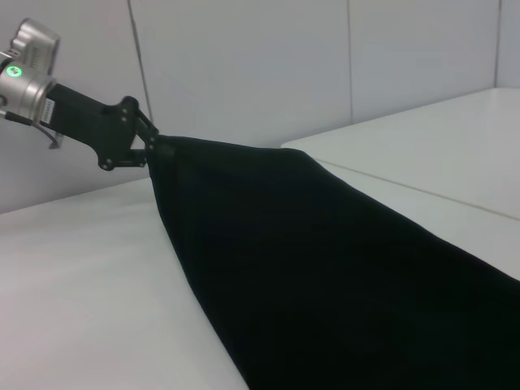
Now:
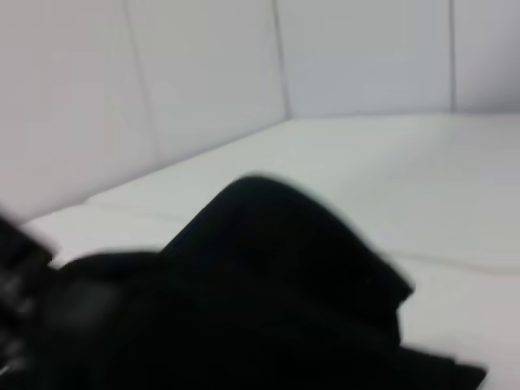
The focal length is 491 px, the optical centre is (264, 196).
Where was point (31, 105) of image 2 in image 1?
[242, 50]
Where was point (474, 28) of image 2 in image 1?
out of view
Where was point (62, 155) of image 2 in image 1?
[260, 101]
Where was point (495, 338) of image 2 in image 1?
out of view
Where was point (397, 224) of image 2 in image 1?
out of view
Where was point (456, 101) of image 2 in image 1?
out of view
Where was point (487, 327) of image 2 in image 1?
out of view
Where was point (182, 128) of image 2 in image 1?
[374, 86]
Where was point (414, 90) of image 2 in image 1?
out of view
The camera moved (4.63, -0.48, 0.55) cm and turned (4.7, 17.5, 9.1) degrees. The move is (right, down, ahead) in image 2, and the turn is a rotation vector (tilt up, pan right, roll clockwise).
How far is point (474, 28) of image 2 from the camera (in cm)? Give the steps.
Same point in image 1: out of view, so can't triangulate
Estimated depth ≈ 86.9 cm
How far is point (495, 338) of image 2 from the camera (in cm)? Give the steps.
Same point in image 1: out of view, so can't triangulate
Estimated depth ≈ 30.9 cm
